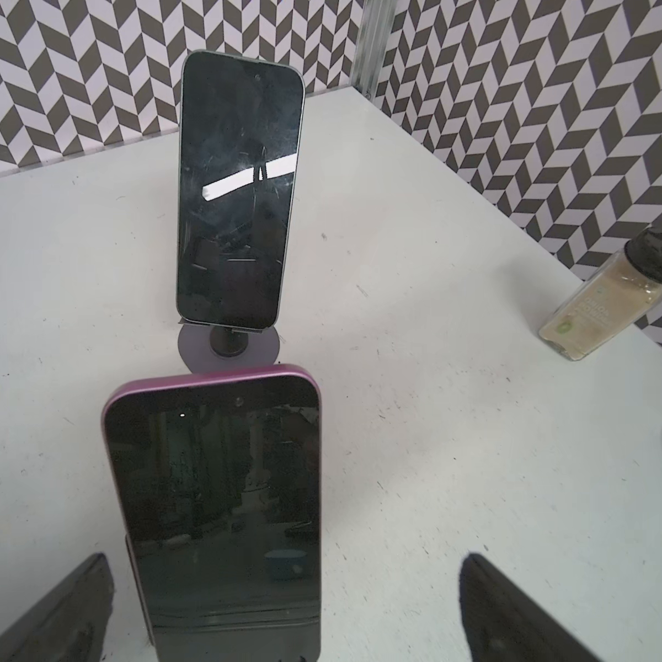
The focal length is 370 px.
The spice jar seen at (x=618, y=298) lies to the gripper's right.
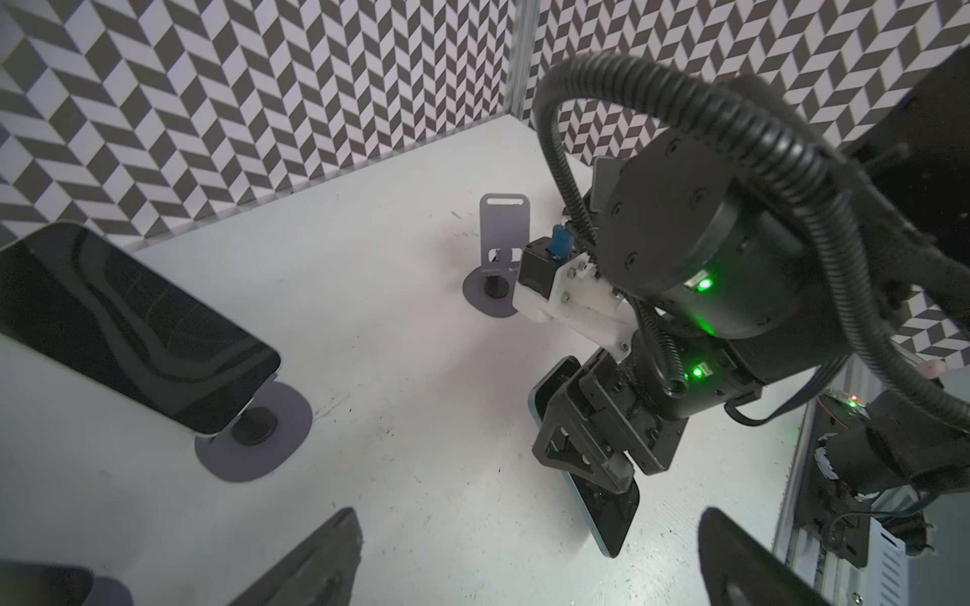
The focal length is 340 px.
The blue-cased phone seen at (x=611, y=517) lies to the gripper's right.
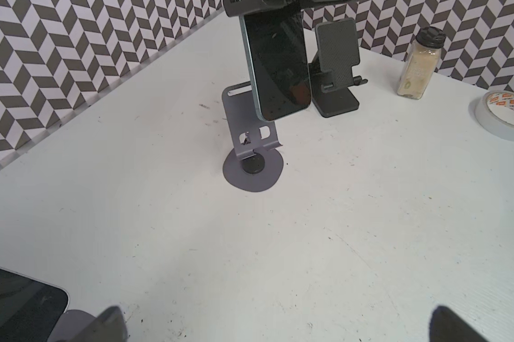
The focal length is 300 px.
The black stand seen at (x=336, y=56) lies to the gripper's right.
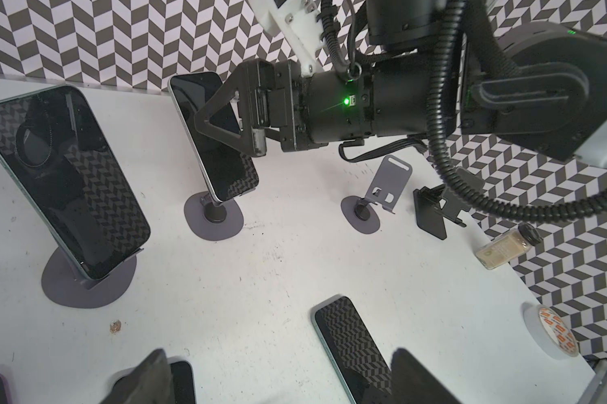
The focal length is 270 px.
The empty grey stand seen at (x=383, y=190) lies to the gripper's right.
